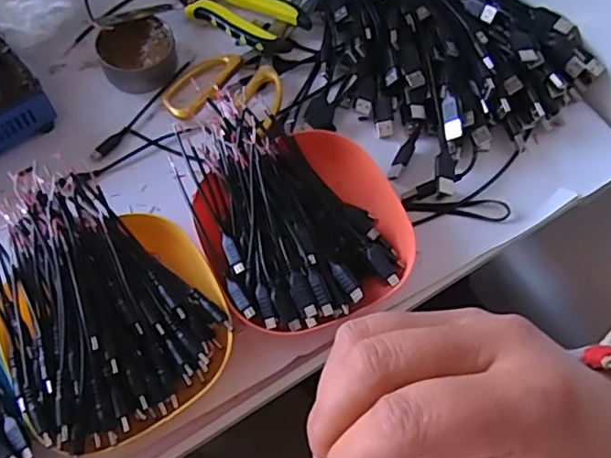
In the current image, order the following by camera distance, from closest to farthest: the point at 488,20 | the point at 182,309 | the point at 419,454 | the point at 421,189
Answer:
the point at 419,454 → the point at 182,309 → the point at 421,189 → the point at 488,20

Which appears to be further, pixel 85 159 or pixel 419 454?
pixel 85 159

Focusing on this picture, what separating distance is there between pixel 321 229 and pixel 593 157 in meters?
0.230

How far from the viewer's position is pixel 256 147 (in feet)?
1.297

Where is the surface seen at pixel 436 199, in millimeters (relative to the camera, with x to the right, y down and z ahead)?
(99, -23, 438)

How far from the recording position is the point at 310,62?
1.585ft

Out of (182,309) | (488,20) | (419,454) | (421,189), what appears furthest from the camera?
(488,20)

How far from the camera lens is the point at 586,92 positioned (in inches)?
18.67

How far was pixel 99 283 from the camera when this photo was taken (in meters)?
0.353

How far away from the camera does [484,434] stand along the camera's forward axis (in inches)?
6.31

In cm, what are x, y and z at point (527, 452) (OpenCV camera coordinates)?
(6.2, 6.3, 16.3)

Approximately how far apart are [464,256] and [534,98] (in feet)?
0.456

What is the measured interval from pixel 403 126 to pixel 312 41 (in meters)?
0.114

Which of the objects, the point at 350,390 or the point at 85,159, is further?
the point at 85,159

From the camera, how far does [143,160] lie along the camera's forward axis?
445 mm

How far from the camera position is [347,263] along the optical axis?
1.272 ft

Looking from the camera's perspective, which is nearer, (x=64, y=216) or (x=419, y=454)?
(x=419, y=454)

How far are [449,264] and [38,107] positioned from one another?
0.331m

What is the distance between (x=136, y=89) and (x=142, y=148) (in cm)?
5.8

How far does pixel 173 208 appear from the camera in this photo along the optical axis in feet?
1.423

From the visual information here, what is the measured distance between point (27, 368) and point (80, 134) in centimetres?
20.0

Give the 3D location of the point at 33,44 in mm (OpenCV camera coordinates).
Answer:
(-230, -156, 475)

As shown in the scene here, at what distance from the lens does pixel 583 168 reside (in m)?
0.450
